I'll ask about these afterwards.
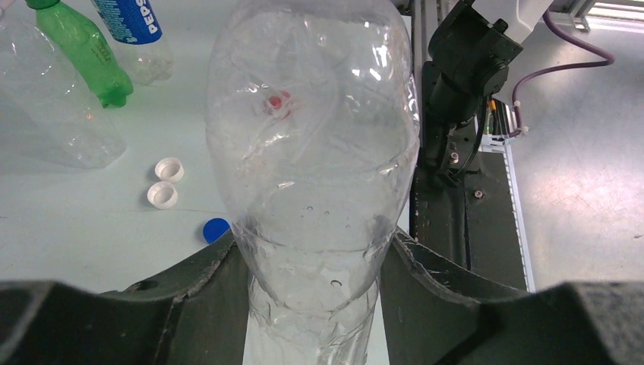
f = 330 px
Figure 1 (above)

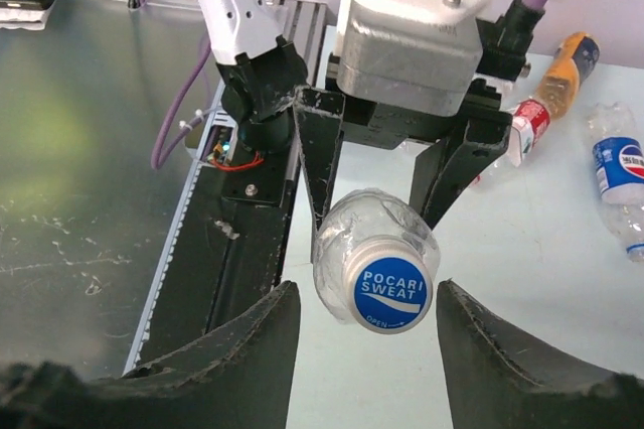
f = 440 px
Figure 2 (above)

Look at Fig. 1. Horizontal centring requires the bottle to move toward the right.
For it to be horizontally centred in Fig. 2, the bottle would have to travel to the left.
